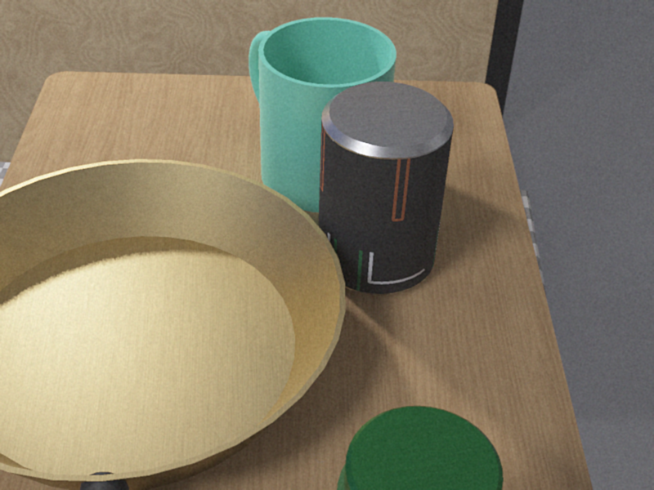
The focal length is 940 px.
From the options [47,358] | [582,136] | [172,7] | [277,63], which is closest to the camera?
[47,358]

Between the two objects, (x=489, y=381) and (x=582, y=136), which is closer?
(x=489, y=381)

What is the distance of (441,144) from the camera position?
51.2 cm

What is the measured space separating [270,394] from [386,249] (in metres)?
0.108

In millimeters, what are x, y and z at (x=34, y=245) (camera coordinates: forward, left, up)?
(578, 179, 0)

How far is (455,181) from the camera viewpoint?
66.2cm

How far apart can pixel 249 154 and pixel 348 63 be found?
97 millimetres

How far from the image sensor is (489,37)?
94.8 centimetres

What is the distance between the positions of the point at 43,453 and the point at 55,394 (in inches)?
1.52

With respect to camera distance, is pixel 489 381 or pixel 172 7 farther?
pixel 172 7

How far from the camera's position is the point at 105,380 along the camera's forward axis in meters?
0.513

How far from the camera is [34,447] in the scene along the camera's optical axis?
47.8 cm

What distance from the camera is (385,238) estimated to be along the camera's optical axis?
1.766ft

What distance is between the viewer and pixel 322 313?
519 millimetres

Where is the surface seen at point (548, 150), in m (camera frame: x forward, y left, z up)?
(1.876, -0.440, 0.188)

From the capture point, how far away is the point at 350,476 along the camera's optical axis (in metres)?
0.339

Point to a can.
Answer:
(383, 183)

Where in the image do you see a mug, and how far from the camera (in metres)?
(303,102), 0.577 metres

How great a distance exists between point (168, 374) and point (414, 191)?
169 mm
